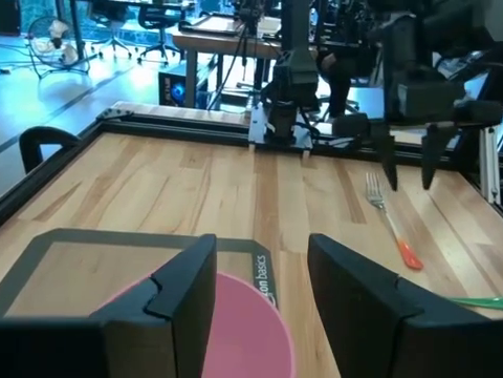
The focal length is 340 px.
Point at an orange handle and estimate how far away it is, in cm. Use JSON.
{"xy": [412, 261], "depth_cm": 43.8}
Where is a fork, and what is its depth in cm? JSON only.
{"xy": [374, 193], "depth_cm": 57.8}
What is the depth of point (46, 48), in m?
3.94
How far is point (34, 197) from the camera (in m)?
0.50
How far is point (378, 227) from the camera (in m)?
0.50
